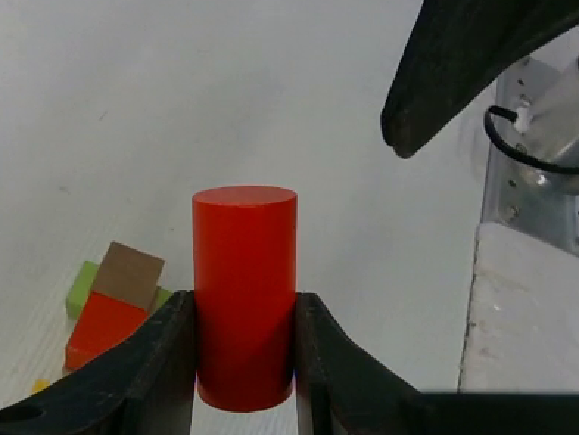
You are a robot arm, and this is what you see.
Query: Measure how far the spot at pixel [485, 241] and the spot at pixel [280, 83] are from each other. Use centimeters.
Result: About 19.6 cm.
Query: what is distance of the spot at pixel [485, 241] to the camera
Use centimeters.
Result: Close to 42.0 cm.
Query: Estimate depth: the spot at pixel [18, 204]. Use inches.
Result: Close to 13.1 in.
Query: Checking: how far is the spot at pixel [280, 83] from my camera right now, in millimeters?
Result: Looks like 455 mm.
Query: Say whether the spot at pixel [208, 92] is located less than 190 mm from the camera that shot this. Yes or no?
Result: no
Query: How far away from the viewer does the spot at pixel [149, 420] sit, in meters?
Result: 0.082 m or so.
